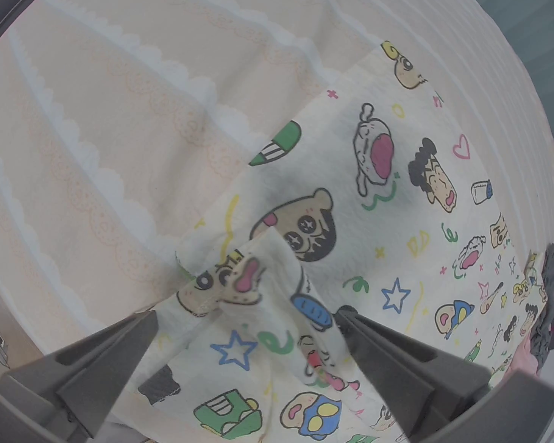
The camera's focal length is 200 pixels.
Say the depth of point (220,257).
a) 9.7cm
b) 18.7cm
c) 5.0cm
a)

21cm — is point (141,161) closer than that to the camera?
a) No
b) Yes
b)

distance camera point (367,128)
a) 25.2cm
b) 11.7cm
b)

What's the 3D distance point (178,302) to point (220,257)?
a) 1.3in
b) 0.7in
a)

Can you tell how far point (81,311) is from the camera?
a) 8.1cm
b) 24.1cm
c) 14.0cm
a)

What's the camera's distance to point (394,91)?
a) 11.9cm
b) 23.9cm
a)

